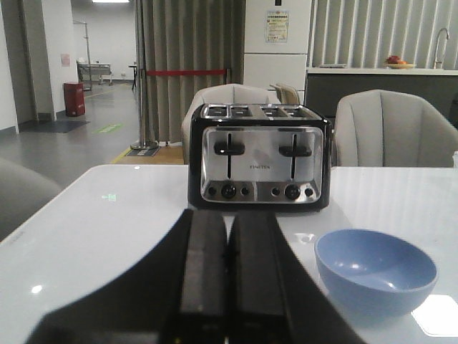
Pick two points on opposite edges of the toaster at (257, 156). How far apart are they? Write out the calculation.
Physical size: about 25.2 cm
Opposite edges: (190, 156), (330, 158)
Size in the image = sqrt((330 - 190)^2 + (158 - 156)^2) = 140 px
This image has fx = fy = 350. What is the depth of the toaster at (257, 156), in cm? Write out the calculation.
Depth = focal length * physical size / size in the image = 350 * 25.2 / 140 = 63.0 cm
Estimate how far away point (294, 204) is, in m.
0.636
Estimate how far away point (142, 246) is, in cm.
53.7
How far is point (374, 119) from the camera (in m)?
1.433
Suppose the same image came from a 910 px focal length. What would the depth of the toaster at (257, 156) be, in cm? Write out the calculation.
Depth = focal length * physical size / size in the image = 910 * 25.2 / 140 = 163.8 cm
